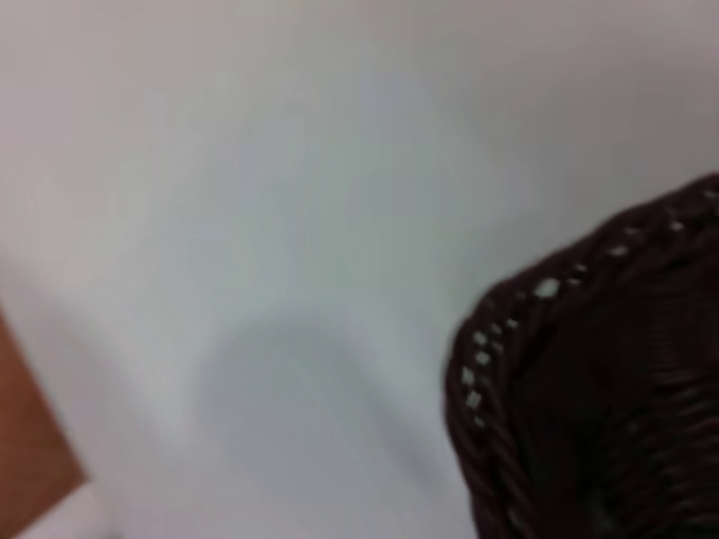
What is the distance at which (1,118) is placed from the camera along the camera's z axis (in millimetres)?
335
